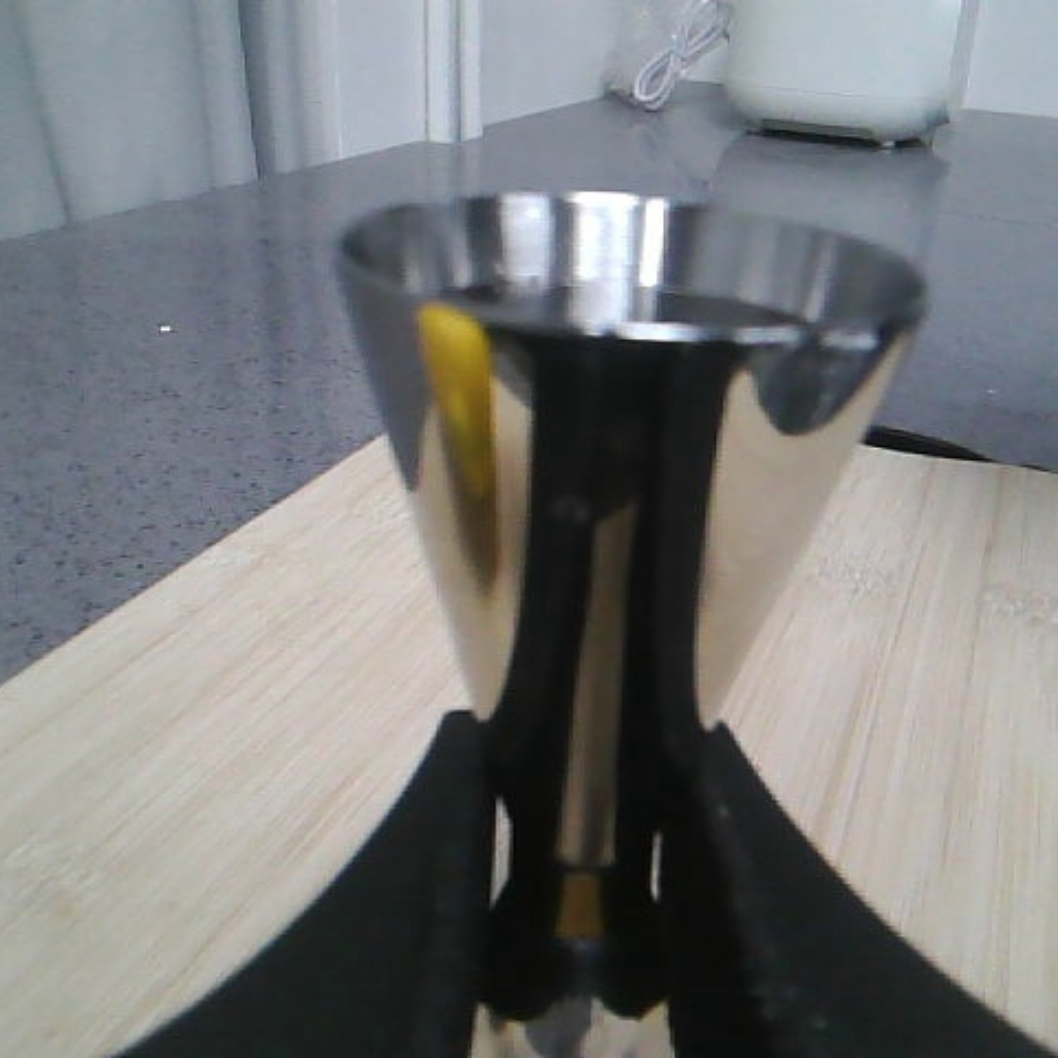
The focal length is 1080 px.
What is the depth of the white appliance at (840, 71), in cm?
92.2
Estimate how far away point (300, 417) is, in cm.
38.8
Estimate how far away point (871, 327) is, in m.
0.072
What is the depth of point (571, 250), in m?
0.106
